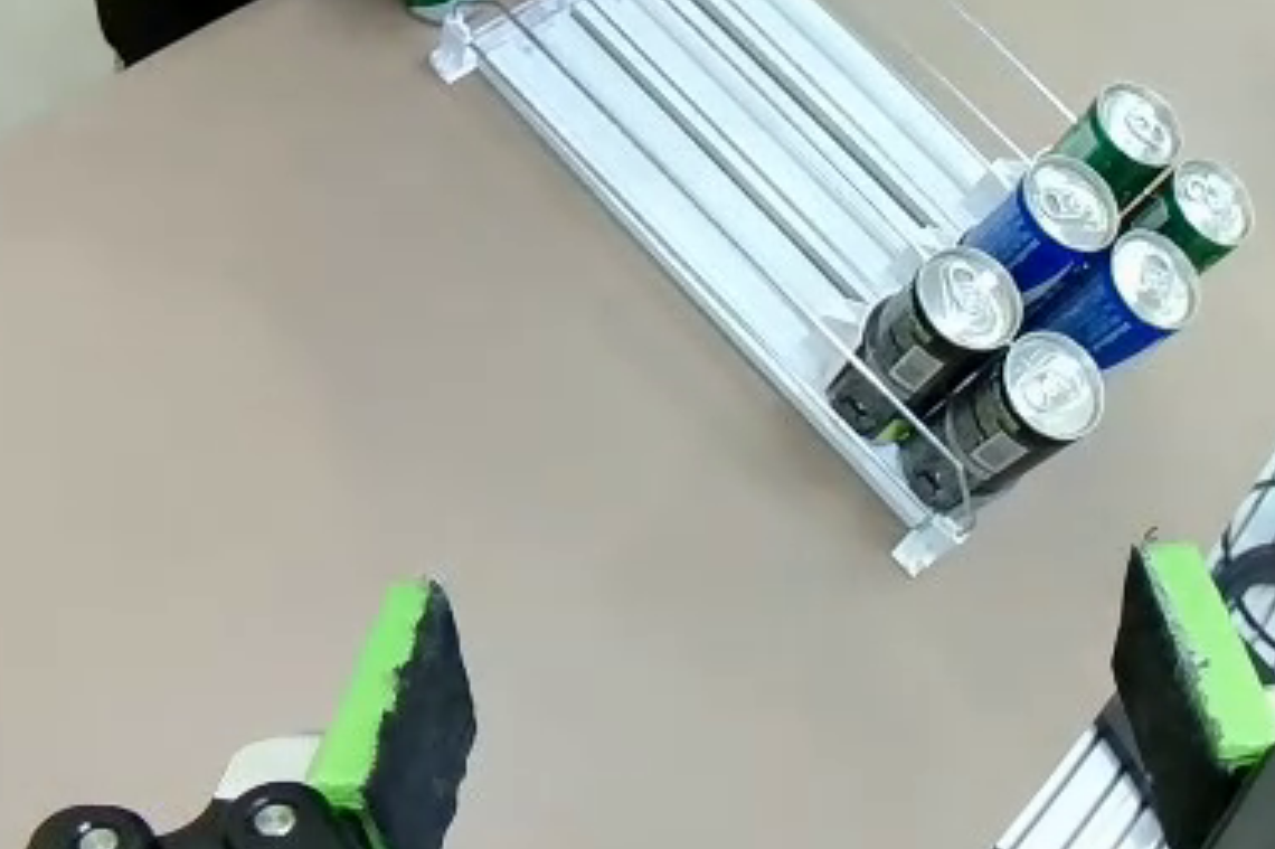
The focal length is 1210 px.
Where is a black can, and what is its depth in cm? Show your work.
Location: (957, 307)
Opposite edges: (886, 303), (959, 381)
Span in the image = √((959 − 886)² + (381 − 303)²) = 107 px
True span ≈ 4.9 cm
Depth = focal length × true span ÷ span in the image = 1210 × 4.9 ÷ 107 = 55.4 cm
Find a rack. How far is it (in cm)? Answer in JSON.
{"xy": [756, 135], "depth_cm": 69.5}
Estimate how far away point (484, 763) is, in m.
0.502
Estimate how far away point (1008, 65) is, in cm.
79.0
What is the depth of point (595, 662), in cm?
53.8
